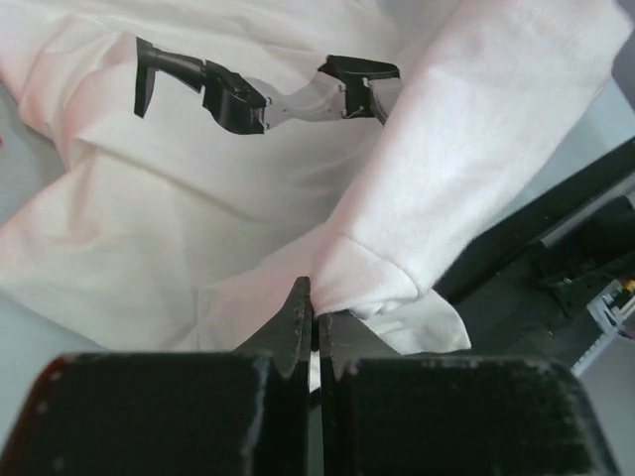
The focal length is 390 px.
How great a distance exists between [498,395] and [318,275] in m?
0.094

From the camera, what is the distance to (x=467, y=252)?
1.254 feet

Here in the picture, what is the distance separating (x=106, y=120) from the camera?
0.224 metres

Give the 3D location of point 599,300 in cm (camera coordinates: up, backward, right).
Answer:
(-6.6, -42.1, 30.6)

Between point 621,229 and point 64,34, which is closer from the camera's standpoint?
point 64,34

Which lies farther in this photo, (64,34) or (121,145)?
(64,34)

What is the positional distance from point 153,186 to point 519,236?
0.365 m

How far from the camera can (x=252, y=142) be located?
0.291m

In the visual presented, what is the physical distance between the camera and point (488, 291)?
370 mm

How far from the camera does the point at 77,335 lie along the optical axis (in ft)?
0.797

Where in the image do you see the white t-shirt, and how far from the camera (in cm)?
(198, 198), 25.8 cm

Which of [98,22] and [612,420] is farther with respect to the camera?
[612,420]

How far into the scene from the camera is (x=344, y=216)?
0.135 meters

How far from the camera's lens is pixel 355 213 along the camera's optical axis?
133 mm

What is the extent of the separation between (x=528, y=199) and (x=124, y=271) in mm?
408

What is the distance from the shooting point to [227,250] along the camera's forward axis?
27.4cm

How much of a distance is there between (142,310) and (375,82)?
10.63 inches

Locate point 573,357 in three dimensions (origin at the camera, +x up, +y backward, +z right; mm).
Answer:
(-117, -384, 253)
